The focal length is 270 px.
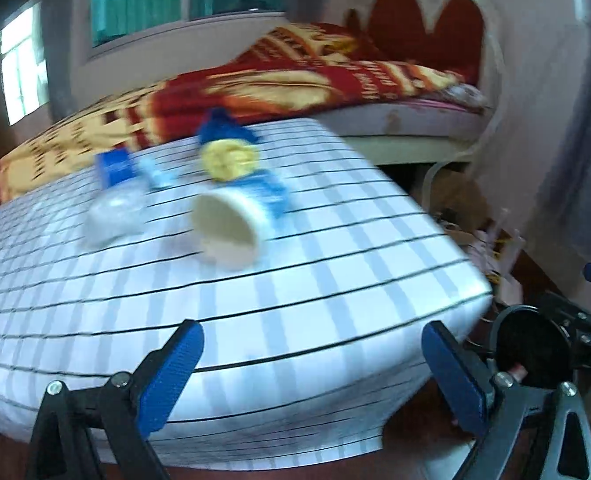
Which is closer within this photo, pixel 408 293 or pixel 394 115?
pixel 408 293

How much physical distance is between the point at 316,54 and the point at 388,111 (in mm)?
798

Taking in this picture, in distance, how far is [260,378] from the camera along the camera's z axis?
5.72 inches

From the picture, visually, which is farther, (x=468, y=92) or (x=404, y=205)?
(x=468, y=92)

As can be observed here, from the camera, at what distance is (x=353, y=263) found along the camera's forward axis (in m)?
0.21

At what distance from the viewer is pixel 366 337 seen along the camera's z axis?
160 millimetres

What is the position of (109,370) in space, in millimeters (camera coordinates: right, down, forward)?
(-135, 91, 141)

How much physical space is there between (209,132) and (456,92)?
2.554ft

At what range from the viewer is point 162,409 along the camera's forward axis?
0.07m

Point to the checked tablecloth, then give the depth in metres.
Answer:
(274, 290), 0.196 metres

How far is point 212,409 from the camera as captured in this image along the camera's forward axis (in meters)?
0.13

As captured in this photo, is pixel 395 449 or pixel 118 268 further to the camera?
pixel 395 449

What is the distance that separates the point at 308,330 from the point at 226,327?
0.06 metres

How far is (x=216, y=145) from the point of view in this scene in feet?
1.03

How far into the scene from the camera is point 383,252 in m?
0.22

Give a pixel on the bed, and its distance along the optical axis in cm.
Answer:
(300, 88), 57.3 cm

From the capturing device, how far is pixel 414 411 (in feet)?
1.52

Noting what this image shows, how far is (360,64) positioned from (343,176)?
1.769ft

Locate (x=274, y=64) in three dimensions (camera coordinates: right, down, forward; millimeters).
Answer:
(-91, -676, 874)
